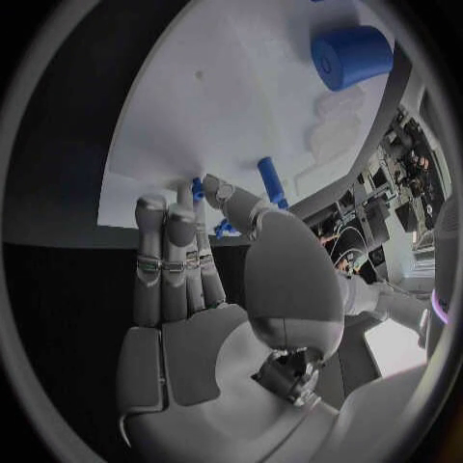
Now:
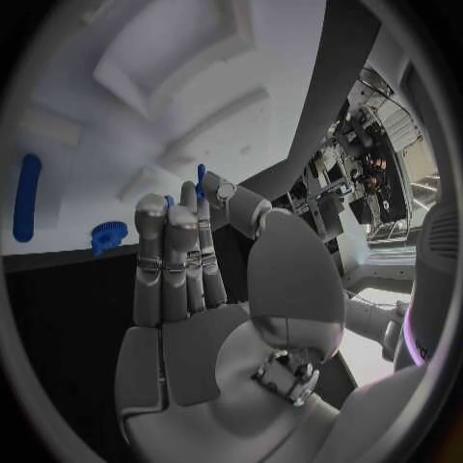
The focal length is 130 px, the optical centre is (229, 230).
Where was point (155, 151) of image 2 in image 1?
[297, 173]
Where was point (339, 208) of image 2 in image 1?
[384, 214]
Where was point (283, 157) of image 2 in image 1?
[344, 173]
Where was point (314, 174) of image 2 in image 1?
[360, 179]
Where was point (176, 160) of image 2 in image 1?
[301, 178]
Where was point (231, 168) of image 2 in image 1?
[318, 183]
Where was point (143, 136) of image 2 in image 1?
[298, 165]
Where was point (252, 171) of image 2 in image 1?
[326, 184]
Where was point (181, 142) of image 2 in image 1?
[309, 170]
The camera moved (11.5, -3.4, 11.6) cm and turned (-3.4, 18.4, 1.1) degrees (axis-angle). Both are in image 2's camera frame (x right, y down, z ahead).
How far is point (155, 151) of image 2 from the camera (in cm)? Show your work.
Match in image 1: (297, 173)
Lens distortion: too large to triangulate
Depth ≈ 10.1 cm
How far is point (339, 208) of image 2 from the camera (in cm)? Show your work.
Match in image 1: (384, 214)
Lens distortion: too large to triangulate
Depth ≈ 113.4 cm
